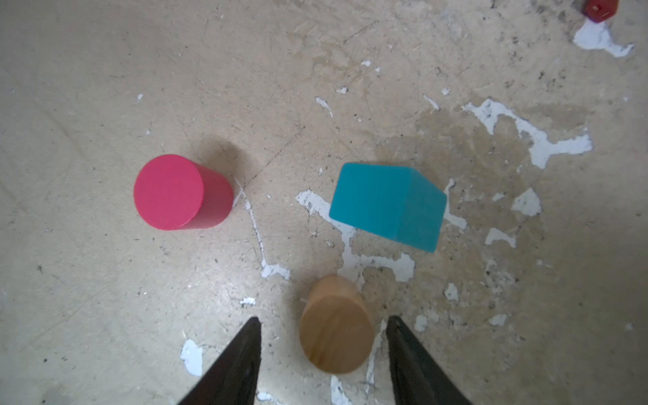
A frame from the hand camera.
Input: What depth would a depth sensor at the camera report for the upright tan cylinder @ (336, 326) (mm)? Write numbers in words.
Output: ninety-two millimetres
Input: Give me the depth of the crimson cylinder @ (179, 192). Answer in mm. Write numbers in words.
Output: ninety-four millimetres
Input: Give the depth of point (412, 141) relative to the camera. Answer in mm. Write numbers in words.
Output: one hundred twenty-five millimetres
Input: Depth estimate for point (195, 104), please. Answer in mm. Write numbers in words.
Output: one hundred twenty-nine millimetres
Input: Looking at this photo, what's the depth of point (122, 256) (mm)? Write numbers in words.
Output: one hundred twenty-four millimetres
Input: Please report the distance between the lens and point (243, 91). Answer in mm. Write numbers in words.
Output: one hundred twenty-nine millimetres
